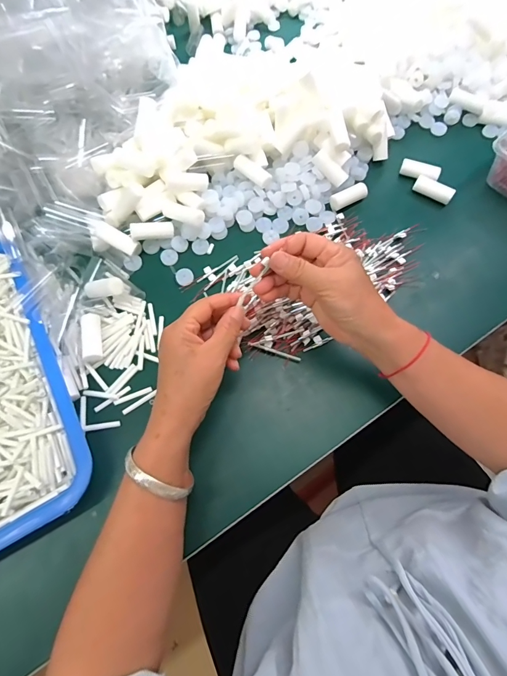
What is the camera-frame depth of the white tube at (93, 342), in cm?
39.0
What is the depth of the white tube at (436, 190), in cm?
47.9
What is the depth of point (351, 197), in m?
0.466
